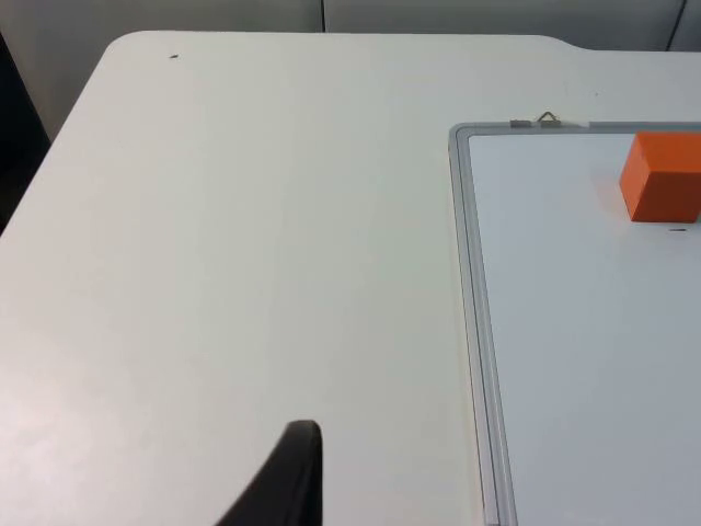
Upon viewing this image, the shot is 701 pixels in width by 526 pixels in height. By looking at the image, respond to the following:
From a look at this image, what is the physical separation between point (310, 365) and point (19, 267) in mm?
245

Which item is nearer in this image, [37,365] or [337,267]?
[37,365]

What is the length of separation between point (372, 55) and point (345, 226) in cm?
26.6

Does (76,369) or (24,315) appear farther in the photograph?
(24,315)

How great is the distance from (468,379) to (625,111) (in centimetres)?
35.3

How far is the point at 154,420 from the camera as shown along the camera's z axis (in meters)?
0.427

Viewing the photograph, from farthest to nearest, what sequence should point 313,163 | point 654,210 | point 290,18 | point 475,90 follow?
point 290,18 → point 475,90 → point 313,163 → point 654,210

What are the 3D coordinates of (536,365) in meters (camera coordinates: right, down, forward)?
(0.121, 0.060, 0.448)

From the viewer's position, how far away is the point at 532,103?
0.658 meters

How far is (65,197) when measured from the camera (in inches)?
22.65

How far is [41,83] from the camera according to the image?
0.913 meters

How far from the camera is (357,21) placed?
0.797 meters

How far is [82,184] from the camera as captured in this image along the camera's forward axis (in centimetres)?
58.7

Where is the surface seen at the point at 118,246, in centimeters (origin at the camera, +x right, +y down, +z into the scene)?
(-18.6, -2.3, 53.4)

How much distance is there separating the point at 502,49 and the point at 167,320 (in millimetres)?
470

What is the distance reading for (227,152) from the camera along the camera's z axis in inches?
24.20

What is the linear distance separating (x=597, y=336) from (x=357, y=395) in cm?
16.9

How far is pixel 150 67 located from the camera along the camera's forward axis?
717mm

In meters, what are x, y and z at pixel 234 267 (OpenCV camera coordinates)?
(-0.091, -0.006, 0.516)

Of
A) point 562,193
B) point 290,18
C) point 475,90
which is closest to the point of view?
point 562,193

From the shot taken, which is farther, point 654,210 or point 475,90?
point 475,90

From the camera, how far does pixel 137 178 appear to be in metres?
0.592
